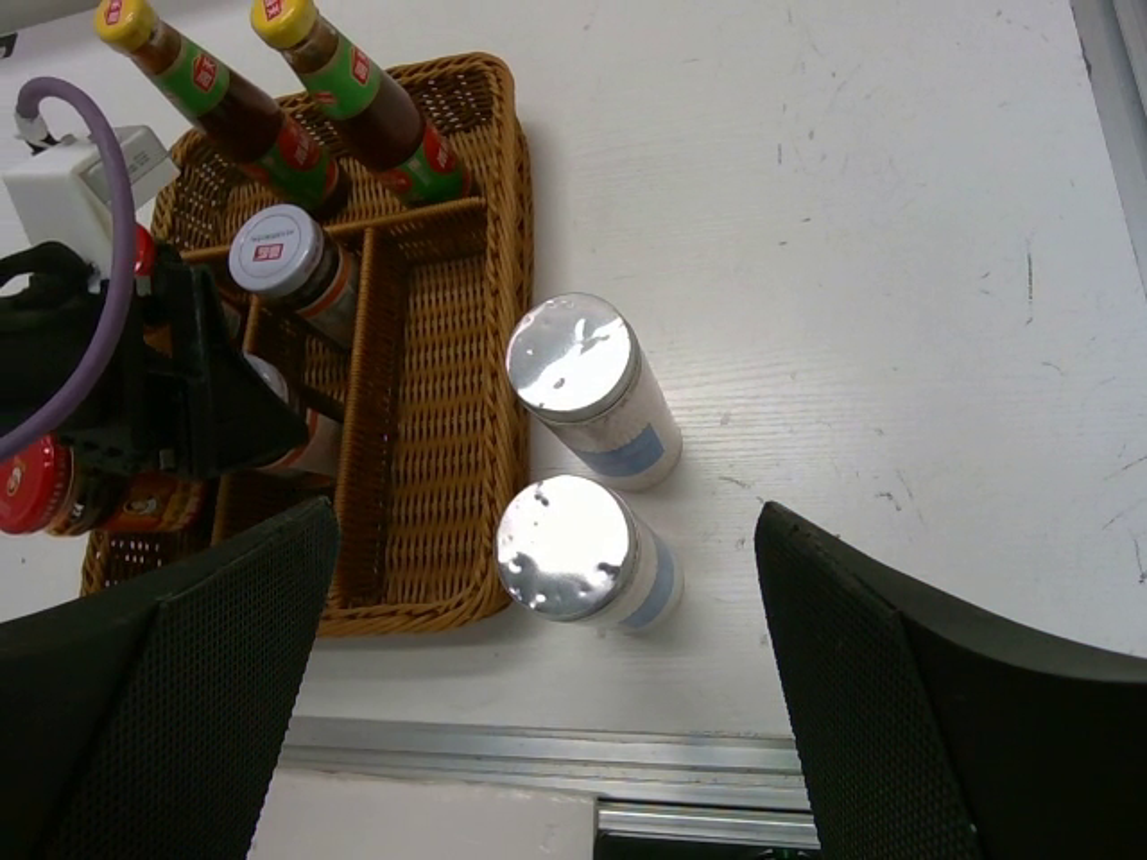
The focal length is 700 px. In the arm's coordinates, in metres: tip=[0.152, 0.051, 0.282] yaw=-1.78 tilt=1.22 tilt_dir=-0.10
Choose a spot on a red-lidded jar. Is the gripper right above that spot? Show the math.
Red-lidded jar: pixel (38, 475)
Going straight down, the gripper lands at: (695, 613)
Offset right in the image: about -0.321 m
Offset up in the image: about 0.061 m
Image right, in the arm's axes = (cos(yaw), sin(yaw)) = (cos(-1.78), sin(-1.78)) = (-0.208, -0.978)
Image up, in the arm's axes = (-sin(yaw), cos(yaw)) = (0.978, -0.208)
Move = offset right * image right + offset up * image up = -0.321 * (-0.208, -0.978) + 0.061 * (0.978, -0.208) = (0.126, 0.301) m
New position = tip + move = (0.152, 0.051) + (0.126, 0.301) = (0.278, 0.352) m
Length of the move = sqrt(0.126^2 + 0.301^2) = 0.326 m
Lined up (within 0.02 m)? 0.326 >= 0.02, so no
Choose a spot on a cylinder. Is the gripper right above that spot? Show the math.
Cylinder: pixel (579, 371)
Going straight down, the gripper lands at: (695, 613)
Offset right in the image: about -0.028 m
Offset up in the image: about 0.090 m
Image right, in the arm's axes = (cos(yaw), sin(yaw)) = (cos(-1.78), sin(-1.78)) = (-0.208, -0.978)
Image up, in the arm's axes = (-sin(yaw), cos(yaw)) = (0.978, -0.208)
Move = offset right * image right + offset up * image up = -0.028 * (-0.208, -0.978) + 0.090 * (0.978, -0.208) = (0.094, 0.009) m
New position = tip + move = (0.152, 0.051) + (0.094, 0.009) = (0.246, 0.060) m
Length of the move = sqrt(0.094^2 + 0.009^2) = 0.094 m
Lined up (within 0.02 m)? 0.094 >= 0.02, so no
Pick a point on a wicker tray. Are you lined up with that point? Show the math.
Wicker tray: pixel (423, 491)
Going straight down, the gripper lands at: (695, 613)
Offset right in the image: about -0.173 m
Offset up in the image: about 0.079 m
Image right, in the arm's axes = (cos(yaw), sin(yaw)) = (cos(-1.78), sin(-1.78)) = (-0.208, -0.978)
Image up, in the arm's axes = (-sin(yaw), cos(yaw)) = (0.978, -0.208)
Move = offset right * image right + offset up * image up = -0.173 * (-0.208, -0.978) + 0.079 * (0.978, -0.208) = (0.113, 0.153) m
New position = tip + move = (0.152, 0.051) + (0.113, 0.153) = (0.265, 0.204) m
Length of the move = sqrt(0.113^2 + 0.153^2) = 0.190 m
Lined up (within 0.02 m)? 0.190 >= 0.02, so no
